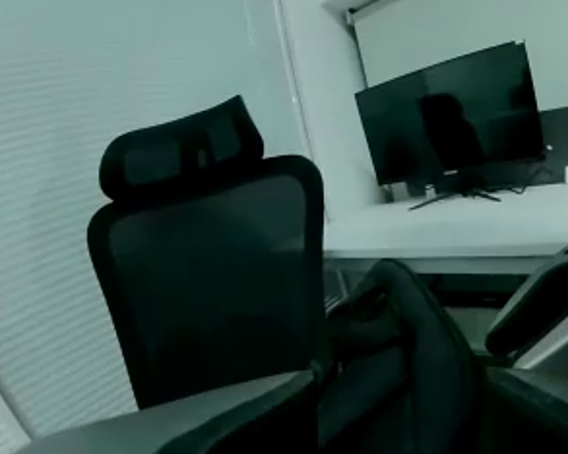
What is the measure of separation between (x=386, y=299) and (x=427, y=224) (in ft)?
1.843

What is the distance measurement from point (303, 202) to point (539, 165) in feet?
2.723

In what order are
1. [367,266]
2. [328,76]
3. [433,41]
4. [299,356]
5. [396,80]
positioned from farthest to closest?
[328,76] → [433,41] → [396,80] → [367,266] → [299,356]

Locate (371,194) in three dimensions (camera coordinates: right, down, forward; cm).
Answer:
(42.8, -16.5, 143.8)

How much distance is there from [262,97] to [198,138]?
22.68 inches

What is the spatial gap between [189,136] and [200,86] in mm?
417

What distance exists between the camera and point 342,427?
0.637 feet

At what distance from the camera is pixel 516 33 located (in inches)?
31.28

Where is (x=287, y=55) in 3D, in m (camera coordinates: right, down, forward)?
(-0.024, -0.734, 1.212)

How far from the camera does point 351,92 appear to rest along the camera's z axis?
4.638 feet

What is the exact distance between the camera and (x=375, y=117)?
3.444 feet

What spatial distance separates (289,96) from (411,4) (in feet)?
2.435

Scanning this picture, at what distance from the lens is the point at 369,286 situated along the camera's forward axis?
0.306 m

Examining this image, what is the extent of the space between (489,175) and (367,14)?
1.084 metres

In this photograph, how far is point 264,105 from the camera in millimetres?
1138

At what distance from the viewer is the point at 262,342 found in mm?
576

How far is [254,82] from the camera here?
3.644 ft

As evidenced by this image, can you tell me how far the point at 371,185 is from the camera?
4.745 feet

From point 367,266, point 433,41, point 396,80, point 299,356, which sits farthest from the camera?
point 433,41

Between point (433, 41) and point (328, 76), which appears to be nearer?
point (433, 41)

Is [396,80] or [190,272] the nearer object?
[190,272]

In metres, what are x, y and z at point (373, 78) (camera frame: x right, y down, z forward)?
(0.415, -0.781, 1.396)
